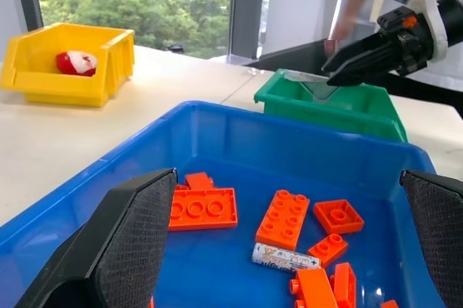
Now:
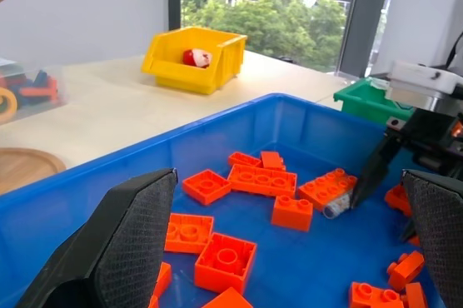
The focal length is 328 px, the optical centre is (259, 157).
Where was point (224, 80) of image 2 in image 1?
[116, 86]
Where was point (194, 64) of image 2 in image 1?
[74, 71]
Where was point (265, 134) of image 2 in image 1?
[183, 150]
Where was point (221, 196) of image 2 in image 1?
hidden
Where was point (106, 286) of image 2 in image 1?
on the gripper
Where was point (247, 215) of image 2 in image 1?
[190, 262]
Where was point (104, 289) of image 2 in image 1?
on the gripper
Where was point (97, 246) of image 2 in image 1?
on the gripper
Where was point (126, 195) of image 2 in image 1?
on the gripper
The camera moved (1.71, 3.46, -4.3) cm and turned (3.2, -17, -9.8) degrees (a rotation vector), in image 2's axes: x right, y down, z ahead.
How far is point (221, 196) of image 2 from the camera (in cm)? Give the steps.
Match in image 1: hidden, so can't triangulate
Depth ≈ 28.4 cm
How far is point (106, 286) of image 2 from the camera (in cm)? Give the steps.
Match in image 1: it moves with the camera, so can't triangulate
Depth ≈ 5.9 cm
